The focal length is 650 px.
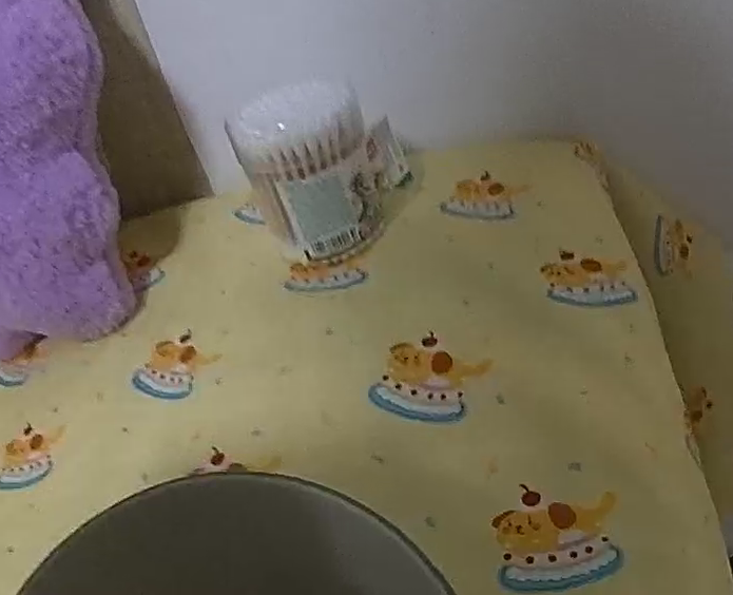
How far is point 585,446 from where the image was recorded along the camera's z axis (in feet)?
0.646

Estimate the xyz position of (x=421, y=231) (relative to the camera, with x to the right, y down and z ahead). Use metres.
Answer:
(0.024, -0.031, 0.299)

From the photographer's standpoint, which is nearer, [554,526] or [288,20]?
[554,526]

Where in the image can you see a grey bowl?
(302, 579)

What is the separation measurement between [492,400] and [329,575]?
10.9cm

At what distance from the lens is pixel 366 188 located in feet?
0.942

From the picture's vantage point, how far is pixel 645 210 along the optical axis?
353mm

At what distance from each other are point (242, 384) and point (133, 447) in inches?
2.05

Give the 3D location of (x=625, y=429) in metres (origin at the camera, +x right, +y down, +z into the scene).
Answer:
(0.085, 0.041, 0.198)

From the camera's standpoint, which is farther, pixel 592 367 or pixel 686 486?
pixel 592 367

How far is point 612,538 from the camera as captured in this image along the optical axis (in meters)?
0.172

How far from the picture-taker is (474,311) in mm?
253

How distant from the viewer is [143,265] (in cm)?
34.1

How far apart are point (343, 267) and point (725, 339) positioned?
0.857 feet

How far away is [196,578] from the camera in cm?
13.8

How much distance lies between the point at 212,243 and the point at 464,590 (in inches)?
9.00

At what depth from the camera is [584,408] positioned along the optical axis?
207mm

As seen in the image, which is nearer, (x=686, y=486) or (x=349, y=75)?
(x=686, y=486)
